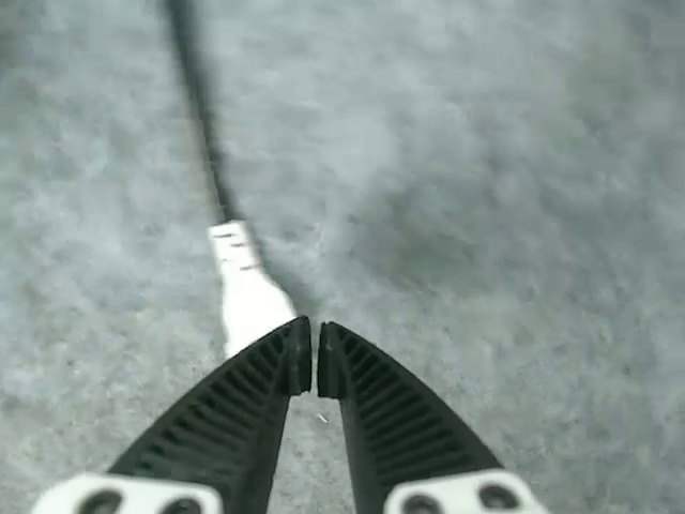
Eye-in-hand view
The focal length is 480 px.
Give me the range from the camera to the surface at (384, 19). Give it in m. 0.135 m
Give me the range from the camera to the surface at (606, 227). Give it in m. 0.153 m
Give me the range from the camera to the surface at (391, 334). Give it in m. 0.163 m
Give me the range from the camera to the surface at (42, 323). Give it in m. 0.161 m
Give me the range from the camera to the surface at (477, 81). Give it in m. 0.140 m
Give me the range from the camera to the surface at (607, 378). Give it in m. 0.168 m
